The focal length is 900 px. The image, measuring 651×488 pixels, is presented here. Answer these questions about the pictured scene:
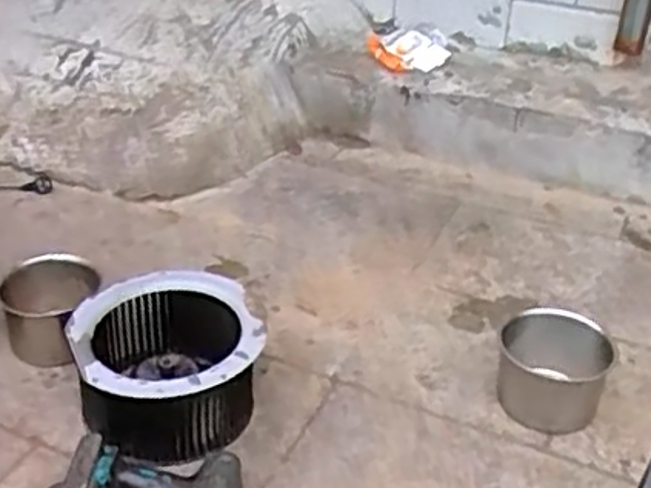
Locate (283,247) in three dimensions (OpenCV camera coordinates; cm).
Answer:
(-7.7, 0.5, 167.2)

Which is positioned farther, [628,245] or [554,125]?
[554,125]

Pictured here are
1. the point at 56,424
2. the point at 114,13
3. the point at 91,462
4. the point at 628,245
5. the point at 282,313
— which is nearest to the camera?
the point at 91,462

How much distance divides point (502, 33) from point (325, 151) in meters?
0.587

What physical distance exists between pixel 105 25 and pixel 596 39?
1.231m

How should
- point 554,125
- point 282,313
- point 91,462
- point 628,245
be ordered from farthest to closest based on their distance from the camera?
point 554,125 → point 628,245 → point 282,313 → point 91,462

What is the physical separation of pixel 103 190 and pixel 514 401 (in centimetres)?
90.6

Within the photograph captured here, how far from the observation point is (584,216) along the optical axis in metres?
1.817

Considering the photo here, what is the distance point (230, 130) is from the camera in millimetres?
1935

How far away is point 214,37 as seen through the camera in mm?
2168

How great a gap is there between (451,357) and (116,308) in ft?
1.674

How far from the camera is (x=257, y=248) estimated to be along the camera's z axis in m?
1.627

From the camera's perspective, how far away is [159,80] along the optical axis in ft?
6.833

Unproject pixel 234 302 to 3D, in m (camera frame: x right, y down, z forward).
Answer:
(-0.127, 0.082, 1.265)

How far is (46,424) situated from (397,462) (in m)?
0.466

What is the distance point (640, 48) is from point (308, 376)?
4.120ft

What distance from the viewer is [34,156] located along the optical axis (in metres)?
1.864

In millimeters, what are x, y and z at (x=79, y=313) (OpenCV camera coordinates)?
(-329, 93, 1199)

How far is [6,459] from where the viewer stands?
1.142m

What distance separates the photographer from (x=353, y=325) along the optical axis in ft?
4.690

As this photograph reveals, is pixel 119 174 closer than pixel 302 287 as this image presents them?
No

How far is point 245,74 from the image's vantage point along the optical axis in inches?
83.53

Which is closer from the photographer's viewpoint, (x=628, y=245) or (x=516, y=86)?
(x=628, y=245)
